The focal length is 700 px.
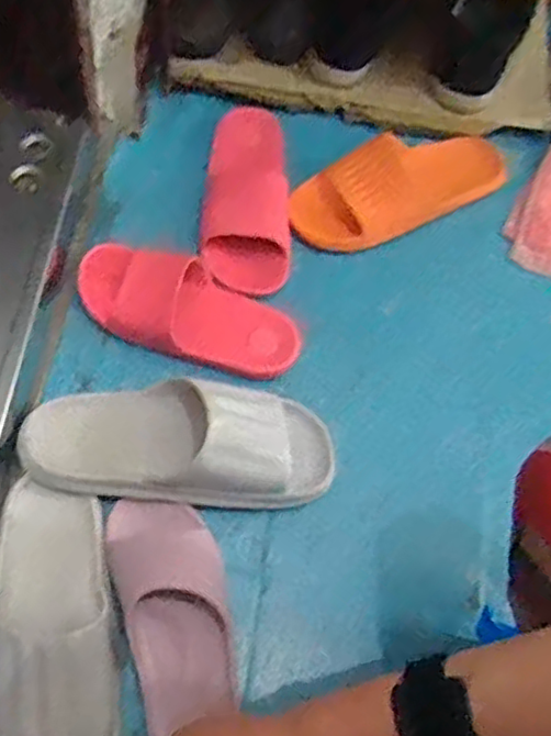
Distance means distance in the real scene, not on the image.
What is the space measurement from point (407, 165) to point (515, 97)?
186mm

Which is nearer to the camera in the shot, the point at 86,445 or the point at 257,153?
the point at 86,445

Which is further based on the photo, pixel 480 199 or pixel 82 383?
pixel 480 199

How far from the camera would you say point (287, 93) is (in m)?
0.880

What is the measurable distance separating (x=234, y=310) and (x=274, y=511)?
0.212 meters

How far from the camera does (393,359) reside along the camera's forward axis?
0.763m

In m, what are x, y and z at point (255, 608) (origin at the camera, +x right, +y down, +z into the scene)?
(-0.019, 0.217, 0.615)

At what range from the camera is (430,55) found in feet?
2.805

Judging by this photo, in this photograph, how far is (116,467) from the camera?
60.7 cm

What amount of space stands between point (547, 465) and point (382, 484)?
0.907 feet

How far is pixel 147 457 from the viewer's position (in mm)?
610

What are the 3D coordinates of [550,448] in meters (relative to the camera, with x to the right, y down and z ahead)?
(0.156, 0.049, 0.427)

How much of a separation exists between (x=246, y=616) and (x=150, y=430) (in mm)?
187

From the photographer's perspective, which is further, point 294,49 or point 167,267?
point 294,49

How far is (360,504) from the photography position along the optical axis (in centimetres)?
66.6

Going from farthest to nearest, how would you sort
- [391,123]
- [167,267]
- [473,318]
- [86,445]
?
[391,123]
[473,318]
[167,267]
[86,445]

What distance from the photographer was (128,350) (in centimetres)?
72.1

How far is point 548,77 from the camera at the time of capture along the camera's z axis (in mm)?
897

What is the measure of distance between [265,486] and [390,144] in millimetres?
396

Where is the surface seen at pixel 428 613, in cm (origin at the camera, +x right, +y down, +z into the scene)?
(13.8, 22.6, 64.4)

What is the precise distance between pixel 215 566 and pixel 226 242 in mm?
345

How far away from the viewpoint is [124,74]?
773 millimetres

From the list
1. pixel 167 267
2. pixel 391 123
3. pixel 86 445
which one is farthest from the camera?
pixel 391 123
